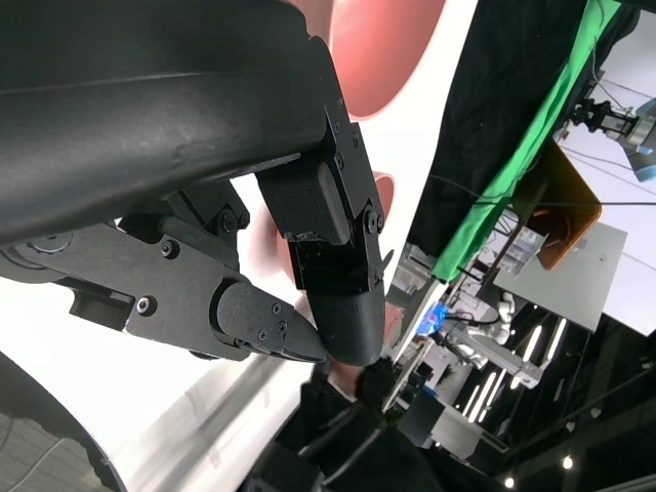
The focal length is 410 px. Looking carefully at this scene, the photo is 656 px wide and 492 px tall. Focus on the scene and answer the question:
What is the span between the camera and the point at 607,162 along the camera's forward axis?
1734 millimetres

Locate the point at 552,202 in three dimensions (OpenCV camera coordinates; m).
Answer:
(0.604, -0.120, 1.113)

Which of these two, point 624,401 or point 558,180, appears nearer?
point 558,180

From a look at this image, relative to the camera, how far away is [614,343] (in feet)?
14.260

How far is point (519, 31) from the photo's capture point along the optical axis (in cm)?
72.7

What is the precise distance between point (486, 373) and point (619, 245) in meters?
3.795

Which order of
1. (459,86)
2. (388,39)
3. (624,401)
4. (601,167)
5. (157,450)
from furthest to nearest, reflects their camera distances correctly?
(624,401) → (601,167) → (459,86) → (157,450) → (388,39)

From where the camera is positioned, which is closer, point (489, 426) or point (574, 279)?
point (574, 279)

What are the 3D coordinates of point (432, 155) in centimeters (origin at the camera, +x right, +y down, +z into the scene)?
(16.5, -15.2, 68.1)

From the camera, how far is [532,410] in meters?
4.865

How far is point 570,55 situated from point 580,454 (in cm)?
431.7

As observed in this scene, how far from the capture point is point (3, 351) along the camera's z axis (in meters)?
0.163

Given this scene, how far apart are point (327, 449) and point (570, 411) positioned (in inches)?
197.67

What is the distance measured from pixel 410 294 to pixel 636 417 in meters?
3.223

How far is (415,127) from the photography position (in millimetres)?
520

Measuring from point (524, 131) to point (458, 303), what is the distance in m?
2.539

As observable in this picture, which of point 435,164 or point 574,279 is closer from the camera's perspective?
point 435,164

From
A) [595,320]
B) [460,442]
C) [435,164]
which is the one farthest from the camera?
[460,442]

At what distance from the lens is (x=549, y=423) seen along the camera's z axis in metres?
4.550

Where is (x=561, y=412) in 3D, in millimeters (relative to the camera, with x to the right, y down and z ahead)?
(2541, 1863, 4496)

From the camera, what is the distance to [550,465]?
4102 mm

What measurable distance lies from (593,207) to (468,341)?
204.0 centimetres

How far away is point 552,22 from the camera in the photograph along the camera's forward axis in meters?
0.689
